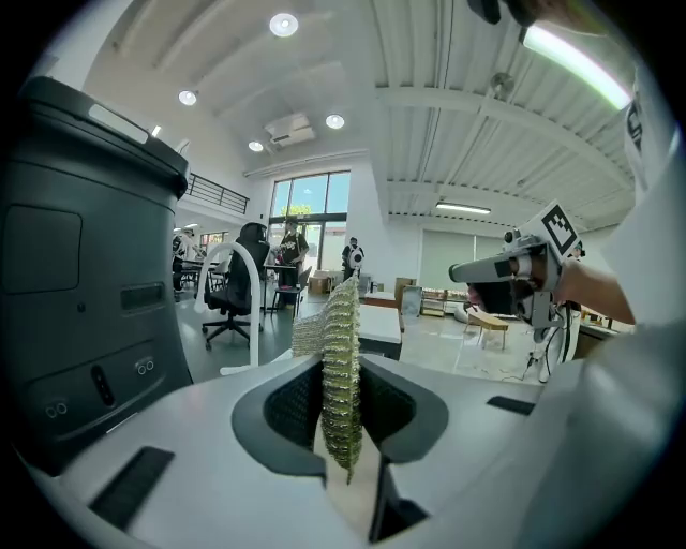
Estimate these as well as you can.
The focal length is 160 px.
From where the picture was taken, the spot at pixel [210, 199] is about 430.1 cm away.
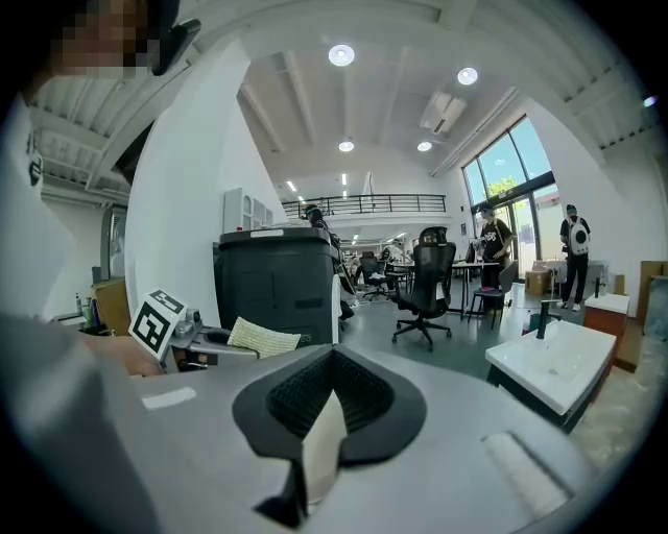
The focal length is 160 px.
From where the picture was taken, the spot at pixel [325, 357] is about 9.2 cm away.
